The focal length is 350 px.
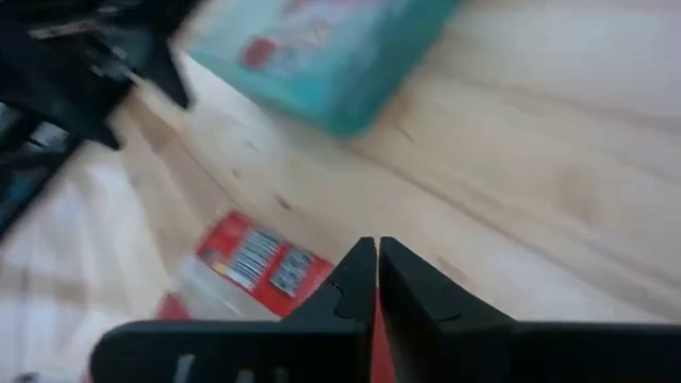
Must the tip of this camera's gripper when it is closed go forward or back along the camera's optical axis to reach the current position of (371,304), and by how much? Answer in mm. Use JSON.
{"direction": "back", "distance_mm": 45}

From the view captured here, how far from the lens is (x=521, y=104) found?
193 mm

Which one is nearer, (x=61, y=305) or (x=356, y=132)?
(x=356, y=132)

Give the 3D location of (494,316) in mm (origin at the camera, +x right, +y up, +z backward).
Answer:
(26, -21, -60)

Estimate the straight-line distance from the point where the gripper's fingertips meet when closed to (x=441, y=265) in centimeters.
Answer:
7.5

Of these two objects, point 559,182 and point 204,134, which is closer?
point 559,182

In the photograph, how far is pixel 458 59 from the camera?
23.4cm

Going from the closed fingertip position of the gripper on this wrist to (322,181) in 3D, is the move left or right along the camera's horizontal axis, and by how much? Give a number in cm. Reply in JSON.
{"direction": "left", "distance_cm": 2.7}

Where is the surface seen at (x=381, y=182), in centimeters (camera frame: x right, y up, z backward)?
(2.2, 0.8, -21.7)

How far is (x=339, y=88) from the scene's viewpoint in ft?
0.673

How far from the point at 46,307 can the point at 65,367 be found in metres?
0.111

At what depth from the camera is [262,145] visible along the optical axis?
30.3cm

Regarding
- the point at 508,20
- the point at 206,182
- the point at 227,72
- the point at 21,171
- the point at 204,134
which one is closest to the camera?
the point at 508,20

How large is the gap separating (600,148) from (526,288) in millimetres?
76

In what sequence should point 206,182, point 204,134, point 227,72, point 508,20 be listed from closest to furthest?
point 508,20 → point 227,72 → point 206,182 → point 204,134

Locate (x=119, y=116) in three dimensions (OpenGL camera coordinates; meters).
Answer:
(-0.364, 0.127, -0.549)

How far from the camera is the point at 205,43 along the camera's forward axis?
297mm

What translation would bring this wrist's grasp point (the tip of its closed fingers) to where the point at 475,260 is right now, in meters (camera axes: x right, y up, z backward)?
(0.052, -0.013, -0.056)

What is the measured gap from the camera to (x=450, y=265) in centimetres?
17.0

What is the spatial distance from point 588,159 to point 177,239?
30.2cm

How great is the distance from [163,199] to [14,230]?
40.6 cm

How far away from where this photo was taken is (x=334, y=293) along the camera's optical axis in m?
0.068

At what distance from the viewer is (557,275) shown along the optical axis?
0.145 metres

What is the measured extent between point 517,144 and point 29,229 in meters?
0.667

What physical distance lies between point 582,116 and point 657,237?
6.8cm

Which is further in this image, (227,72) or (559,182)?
(227,72)

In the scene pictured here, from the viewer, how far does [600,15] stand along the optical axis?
7.66 inches
